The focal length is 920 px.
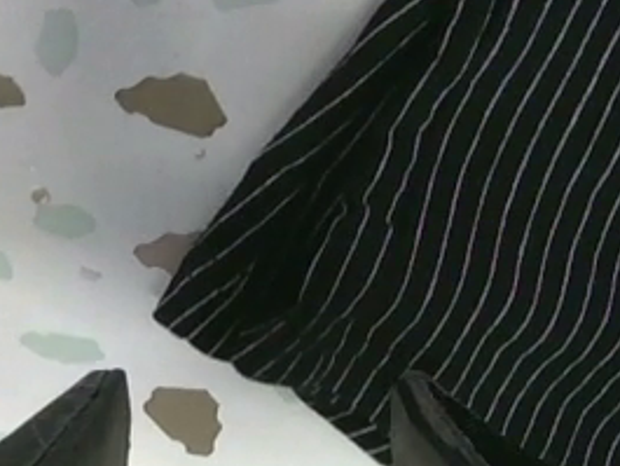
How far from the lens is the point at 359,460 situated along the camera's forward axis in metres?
0.20

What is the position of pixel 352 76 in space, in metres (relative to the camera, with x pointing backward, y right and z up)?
(-0.155, 0.007, 0.026)

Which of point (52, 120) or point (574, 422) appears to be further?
point (574, 422)

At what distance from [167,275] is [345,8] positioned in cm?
6.1

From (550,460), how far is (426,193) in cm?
6.6

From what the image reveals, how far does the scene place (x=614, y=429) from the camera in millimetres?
187

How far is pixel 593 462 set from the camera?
0.19 m

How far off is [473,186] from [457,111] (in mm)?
14

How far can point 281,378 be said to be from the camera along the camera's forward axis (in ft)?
0.60

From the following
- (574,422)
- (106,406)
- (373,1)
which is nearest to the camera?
(106,406)

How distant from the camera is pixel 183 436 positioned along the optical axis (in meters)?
0.20

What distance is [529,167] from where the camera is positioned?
16.3 cm

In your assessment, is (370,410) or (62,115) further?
(370,410)

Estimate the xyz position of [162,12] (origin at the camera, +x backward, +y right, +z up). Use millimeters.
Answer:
(-155, -25, 37)

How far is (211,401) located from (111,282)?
0.112 ft

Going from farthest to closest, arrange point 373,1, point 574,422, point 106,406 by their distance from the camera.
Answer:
1. point 574,422
2. point 373,1
3. point 106,406

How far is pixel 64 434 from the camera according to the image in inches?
4.30

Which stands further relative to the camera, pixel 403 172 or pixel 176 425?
pixel 176 425

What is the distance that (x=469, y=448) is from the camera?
10.7 centimetres

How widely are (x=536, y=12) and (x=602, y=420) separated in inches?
3.32

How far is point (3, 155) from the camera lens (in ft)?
0.54

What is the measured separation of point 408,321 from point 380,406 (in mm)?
22

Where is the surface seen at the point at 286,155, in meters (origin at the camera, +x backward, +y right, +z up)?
(-0.161, -0.004, 0.013)
